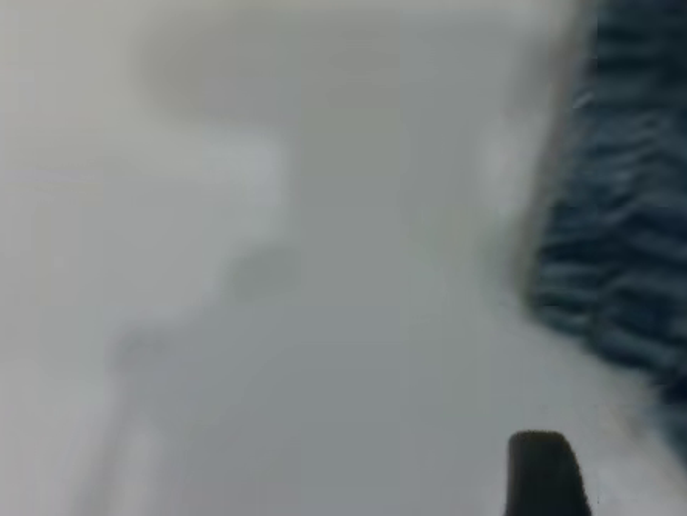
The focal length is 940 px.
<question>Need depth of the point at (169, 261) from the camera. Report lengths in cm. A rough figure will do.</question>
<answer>25 cm</answer>
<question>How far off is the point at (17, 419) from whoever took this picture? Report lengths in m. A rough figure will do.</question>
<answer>0.26 m</answer>
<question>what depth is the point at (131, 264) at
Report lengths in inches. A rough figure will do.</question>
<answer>10 in</answer>
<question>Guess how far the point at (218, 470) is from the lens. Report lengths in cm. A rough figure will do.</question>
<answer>26 cm</answer>
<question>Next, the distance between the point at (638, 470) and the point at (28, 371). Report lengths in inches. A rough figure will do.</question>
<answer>7 in</answer>
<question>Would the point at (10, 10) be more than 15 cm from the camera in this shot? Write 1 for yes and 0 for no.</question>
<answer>1</answer>
